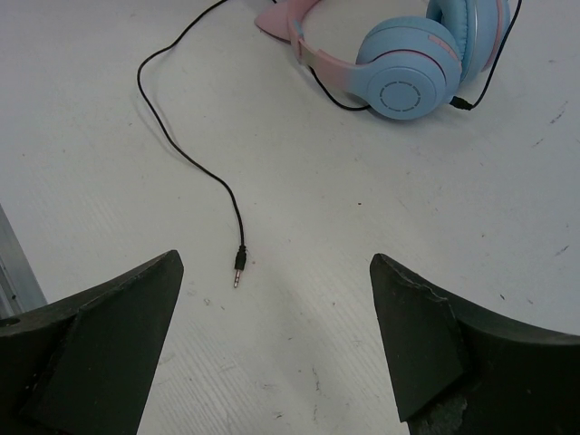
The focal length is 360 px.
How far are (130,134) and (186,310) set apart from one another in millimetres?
178

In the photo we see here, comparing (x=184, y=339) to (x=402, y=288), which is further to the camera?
(x=184, y=339)

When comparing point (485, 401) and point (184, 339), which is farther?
point (184, 339)

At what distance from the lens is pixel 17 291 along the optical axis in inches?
11.38

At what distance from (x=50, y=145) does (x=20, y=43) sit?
14.3cm

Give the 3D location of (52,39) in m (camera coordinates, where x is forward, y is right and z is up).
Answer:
(0.380, -0.258, 0.199)

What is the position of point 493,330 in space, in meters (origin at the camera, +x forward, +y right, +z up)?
(0.072, 0.042, -0.022)

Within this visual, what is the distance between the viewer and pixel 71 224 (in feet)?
1.01

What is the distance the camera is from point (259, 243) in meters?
0.30

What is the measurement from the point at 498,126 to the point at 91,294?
361 millimetres

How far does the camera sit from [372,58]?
0.942 ft

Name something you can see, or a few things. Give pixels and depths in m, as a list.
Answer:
- plug [238,270]: 0.288 m

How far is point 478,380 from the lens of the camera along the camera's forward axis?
69 millimetres

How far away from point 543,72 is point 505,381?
0.40 meters

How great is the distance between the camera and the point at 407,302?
0.352ft

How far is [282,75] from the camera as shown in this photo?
35.6 cm

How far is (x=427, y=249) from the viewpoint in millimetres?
293

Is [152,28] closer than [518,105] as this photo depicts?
No
